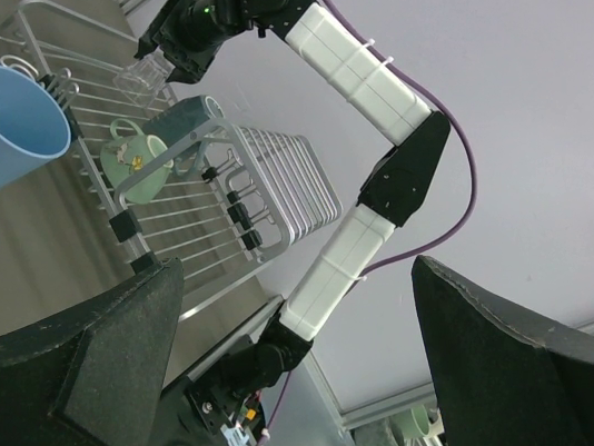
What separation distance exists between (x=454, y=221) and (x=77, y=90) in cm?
66.0

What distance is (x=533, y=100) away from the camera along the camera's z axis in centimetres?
75.9

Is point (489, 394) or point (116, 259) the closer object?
point (489, 394)

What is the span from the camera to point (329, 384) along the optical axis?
0.930 m

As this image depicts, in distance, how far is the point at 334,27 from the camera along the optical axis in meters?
0.468

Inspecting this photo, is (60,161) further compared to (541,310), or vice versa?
(541,310)

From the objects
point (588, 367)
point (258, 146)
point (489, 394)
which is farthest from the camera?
point (258, 146)

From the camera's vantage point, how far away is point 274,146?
55.7cm

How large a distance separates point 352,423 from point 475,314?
0.901 meters

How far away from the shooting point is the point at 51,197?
507 millimetres

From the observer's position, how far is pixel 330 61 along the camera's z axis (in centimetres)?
47.8

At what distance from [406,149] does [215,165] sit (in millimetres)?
423

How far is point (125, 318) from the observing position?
10.0cm

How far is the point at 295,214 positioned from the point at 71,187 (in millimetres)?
286

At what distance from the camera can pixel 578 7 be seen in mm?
722

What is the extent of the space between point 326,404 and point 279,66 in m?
0.699

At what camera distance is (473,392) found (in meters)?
0.098

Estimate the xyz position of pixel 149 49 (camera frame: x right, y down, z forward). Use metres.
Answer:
(-0.198, -0.233, 0.572)

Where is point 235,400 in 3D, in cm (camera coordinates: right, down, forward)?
(-8.6, 24.7, 60.7)

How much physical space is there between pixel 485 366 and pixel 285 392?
0.733 meters

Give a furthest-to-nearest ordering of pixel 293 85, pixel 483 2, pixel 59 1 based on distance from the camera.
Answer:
pixel 293 85 → pixel 483 2 → pixel 59 1

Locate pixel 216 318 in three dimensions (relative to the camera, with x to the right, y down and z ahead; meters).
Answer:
(-0.129, 0.153, 0.699)

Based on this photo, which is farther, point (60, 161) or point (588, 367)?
point (60, 161)
